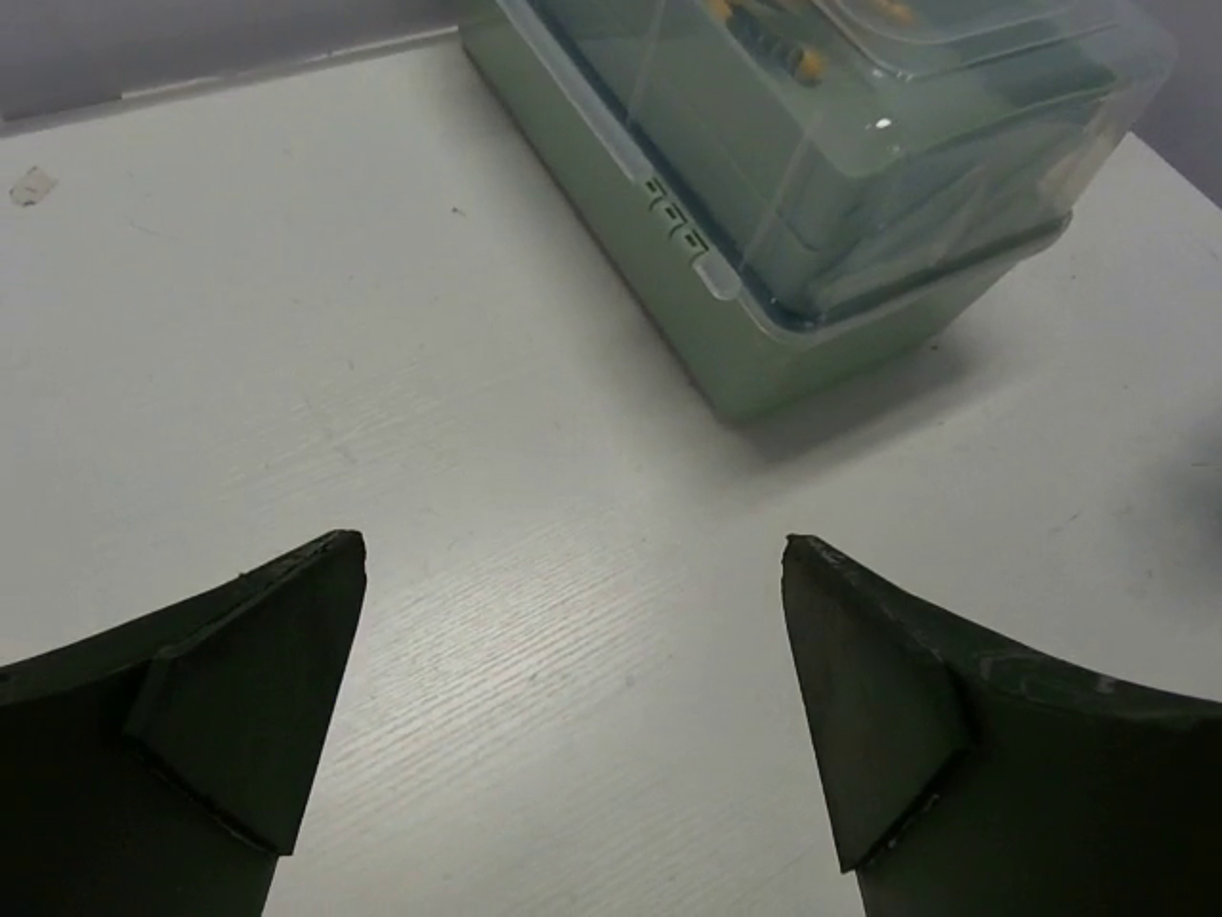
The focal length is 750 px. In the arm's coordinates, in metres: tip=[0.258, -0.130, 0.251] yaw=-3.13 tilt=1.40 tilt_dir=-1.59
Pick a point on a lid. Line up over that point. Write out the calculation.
Lid: pixel (905, 39)
Where the gripper would land: (511, 747)
Offset right in the picture ≈ 0.147 m
Offset up in the picture ≈ 0.267 m
Picture right, in the arm's axes = (cos(yaw), sin(yaw)) = (cos(-3.13), sin(-3.13)) = (-1.000, -0.012)
Picture up, in the arm's axes = (-sin(yaw), cos(yaw)) = (0.012, -1.000)
Move = offset right × picture right + offset up × picture up = 0.147 × (-1.000, -0.012) + 0.267 × (0.012, -1.000) = (-0.144, -0.269) m
New position = tip + move = (0.258, -0.130) + (-0.144, -0.269) = (0.114, -0.399) m
Distance to move = √((-0.144)² + (-0.269)²) = 0.305 m
Lined up before the move (within 0.02 m)? 0.305 ≥ 0.02, so no
